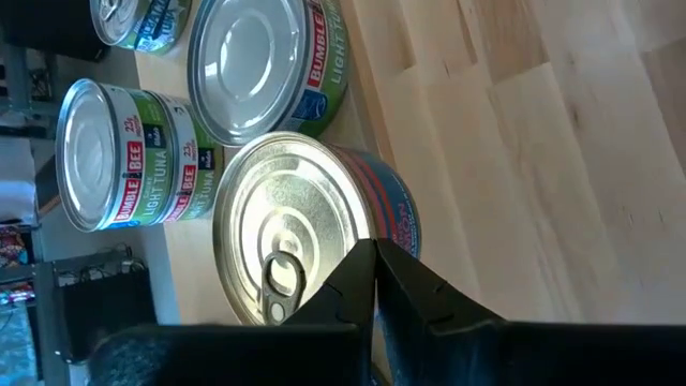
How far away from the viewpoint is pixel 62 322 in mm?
2041

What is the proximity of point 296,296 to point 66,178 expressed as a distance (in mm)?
173

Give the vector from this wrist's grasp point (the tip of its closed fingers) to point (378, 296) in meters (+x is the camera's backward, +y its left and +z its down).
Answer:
(0.017, 0.001, 0.008)

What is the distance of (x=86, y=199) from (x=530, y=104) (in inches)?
11.38

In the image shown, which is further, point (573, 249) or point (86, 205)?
point (573, 249)

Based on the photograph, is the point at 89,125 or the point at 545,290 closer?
the point at 89,125

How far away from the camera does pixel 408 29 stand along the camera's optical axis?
29.8 cm

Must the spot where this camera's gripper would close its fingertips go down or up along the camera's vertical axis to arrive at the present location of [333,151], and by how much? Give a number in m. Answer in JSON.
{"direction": "up", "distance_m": 0.035}

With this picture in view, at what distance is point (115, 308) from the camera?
2236 mm

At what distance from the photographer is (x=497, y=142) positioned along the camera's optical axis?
26.0 cm

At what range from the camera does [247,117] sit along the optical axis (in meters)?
0.158

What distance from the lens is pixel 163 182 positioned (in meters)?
0.193

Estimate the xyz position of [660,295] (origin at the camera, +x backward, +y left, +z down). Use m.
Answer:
(-0.208, -0.191, 0.060)

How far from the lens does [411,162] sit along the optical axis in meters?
0.304

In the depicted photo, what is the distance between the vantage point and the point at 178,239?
0.853 feet

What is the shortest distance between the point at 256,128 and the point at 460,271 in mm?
205

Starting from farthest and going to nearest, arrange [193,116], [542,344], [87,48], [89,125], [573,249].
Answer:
[87,48] → [573,249] → [193,116] → [89,125] → [542,344]

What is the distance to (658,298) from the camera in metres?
0.208

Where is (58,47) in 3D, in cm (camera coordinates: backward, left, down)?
(-247.3, 206.5, -106.9)

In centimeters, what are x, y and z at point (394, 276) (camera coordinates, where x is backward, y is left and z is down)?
(-8.0, -1.1, 1.8)

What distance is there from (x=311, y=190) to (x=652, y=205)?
21.4 cm

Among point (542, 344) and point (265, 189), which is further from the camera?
point (265, 189)

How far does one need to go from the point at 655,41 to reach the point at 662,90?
0.030 m

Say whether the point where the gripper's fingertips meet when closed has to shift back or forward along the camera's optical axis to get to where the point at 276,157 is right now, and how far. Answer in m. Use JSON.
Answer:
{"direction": "forward", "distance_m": 0.025}

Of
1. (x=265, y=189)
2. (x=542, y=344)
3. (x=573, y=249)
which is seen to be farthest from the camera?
(x=573, y=249)

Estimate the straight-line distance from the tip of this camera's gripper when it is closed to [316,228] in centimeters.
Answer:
2.9

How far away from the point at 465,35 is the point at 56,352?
2.796 meters
